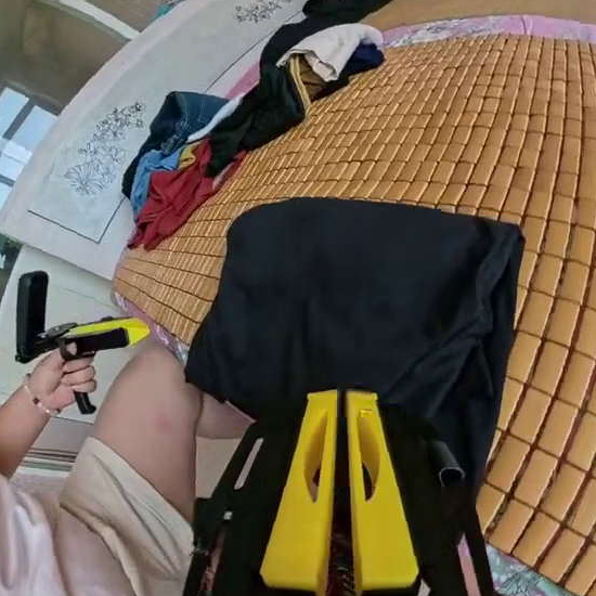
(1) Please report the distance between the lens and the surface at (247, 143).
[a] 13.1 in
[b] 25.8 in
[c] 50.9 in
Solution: b
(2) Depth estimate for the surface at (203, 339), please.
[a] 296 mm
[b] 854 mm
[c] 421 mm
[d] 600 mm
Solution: c
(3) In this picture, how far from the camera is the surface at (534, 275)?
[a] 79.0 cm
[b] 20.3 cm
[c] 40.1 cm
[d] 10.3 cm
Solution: b
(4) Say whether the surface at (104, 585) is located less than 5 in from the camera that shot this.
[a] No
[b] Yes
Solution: a
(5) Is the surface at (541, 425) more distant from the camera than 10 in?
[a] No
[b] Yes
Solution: a
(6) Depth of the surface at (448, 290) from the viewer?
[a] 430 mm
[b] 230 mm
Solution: b
